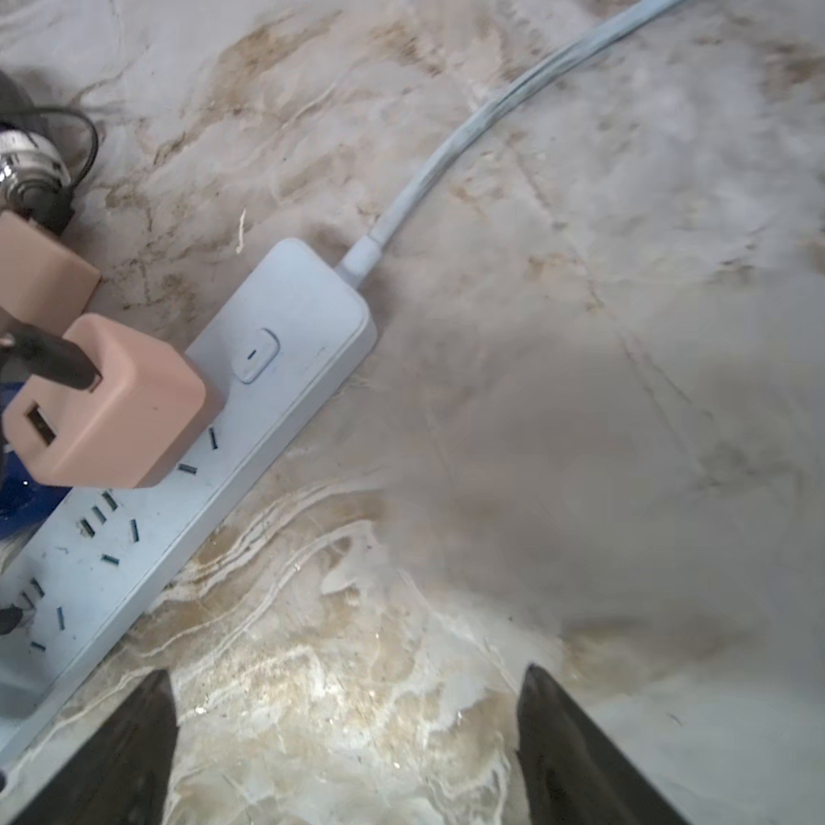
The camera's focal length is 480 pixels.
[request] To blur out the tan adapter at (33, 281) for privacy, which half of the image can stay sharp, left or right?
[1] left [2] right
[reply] 2
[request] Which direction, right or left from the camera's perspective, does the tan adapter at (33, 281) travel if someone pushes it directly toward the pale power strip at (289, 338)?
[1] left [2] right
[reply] 2
